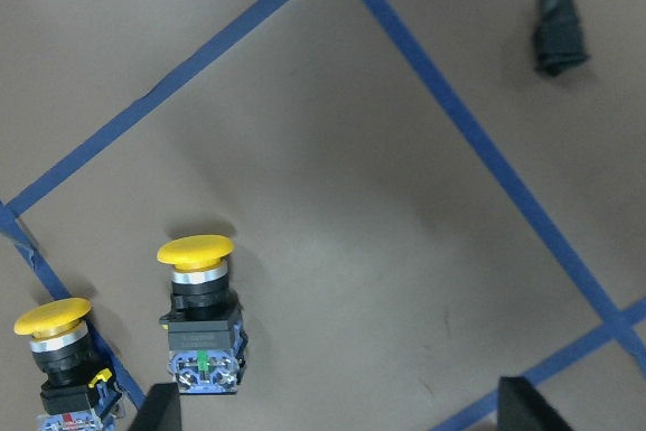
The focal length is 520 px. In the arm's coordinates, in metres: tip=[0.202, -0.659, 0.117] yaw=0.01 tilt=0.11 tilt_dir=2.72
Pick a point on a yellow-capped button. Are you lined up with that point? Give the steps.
Yellow-capped button: at (197, 253)
Where the gripper would land: (342, 295)
Error right in the picture ≈ -0.070 m
Error up in the picture ≈ 0.030 m
Picture right, in the arm's axes = (cos(yaw), sin(yaw)) = (cos(0.01), sin(0.01)) = (1.000, 0.010)
Picture up, in the arm's axes = (-sin(yaw), cos(yaw)) = (-0.010, 1.000)
Move = error right × picture right + error up × picture up = -0.070 × (1.000, 0.010) + 0.030 × (-0.010, 1.000) = (-0.070, 0.029) m
Target = tip + move = (0.202, -0.659) + (-0.070, 0.029) = (0.132, -0.630) m
Length of the move = √((-0.070)² + 0.029²) = 0.076 m
Lined up (within 0.02 m)? 0.076 ≥ 0.02, so no
